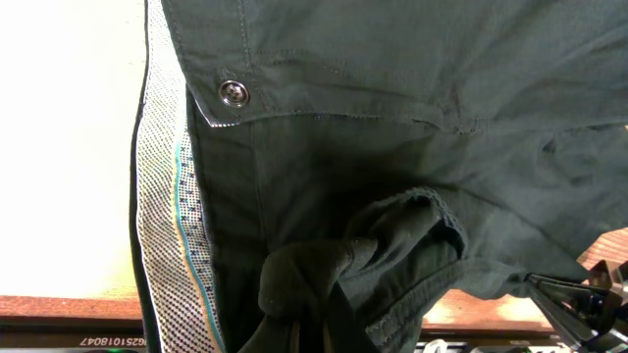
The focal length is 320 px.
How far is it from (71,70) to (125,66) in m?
0.026

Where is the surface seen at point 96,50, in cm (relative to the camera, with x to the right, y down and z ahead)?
(-11.4, -6.6, 16.4)

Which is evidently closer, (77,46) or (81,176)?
(77,46)

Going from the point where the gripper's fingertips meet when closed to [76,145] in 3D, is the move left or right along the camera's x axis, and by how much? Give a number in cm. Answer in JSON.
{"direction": "left", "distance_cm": 13.8}

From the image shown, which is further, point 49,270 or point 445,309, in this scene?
point 445,309

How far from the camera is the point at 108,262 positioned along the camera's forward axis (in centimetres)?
22.6

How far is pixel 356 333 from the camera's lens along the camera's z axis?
0.060 m

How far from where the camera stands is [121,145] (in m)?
0.190

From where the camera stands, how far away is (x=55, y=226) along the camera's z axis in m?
0.203

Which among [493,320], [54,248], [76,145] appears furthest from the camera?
[493,320]

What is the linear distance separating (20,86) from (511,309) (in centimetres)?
56.3

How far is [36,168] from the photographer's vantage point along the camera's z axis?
0.184 m

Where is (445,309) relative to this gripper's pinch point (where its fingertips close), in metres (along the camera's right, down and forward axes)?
(0.164, 0.130, 0.297)

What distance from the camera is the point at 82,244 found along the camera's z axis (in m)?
0.214

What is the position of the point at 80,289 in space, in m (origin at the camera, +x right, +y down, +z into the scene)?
(-0.171, 0.082, 0.231)

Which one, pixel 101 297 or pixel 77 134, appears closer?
pixel 77 134

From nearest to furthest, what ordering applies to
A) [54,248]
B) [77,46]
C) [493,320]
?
[77,46], [54,248], [493,320]

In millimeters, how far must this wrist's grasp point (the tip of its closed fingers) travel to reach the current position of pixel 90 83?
165

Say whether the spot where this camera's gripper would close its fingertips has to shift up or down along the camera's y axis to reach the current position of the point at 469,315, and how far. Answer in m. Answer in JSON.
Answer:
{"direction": "down", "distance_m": 0.148}

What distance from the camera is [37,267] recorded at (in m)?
0.213

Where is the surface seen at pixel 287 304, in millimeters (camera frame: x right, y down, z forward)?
(-6, 29, 72)

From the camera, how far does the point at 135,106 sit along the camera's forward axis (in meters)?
0.182

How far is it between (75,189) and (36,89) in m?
0.062

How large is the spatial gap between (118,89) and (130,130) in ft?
0.080

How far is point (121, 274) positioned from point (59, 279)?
1.52 inches

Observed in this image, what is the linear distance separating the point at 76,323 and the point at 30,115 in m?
0.161

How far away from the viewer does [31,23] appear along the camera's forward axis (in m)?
0.152
